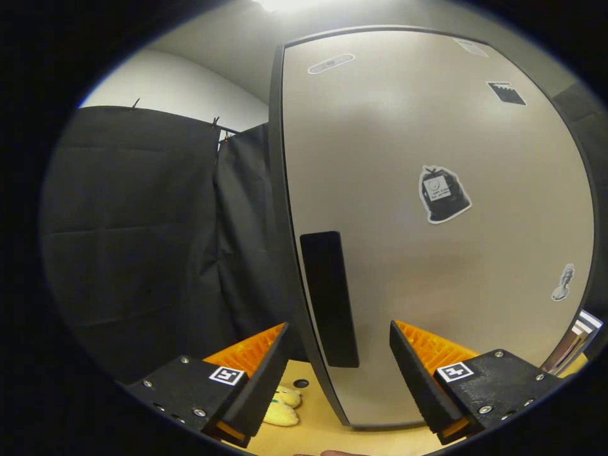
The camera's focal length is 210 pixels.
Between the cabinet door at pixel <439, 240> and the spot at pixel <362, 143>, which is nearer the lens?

The cabinet door at pixel <439, 240>.

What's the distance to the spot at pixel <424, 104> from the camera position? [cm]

14.0 centimeters.

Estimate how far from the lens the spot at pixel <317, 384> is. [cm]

43.5 centimeters.

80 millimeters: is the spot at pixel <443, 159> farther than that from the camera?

Yes.

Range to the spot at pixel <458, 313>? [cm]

13.2 centimeters.

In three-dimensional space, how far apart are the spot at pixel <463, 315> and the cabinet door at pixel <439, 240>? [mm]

87 millimeters.

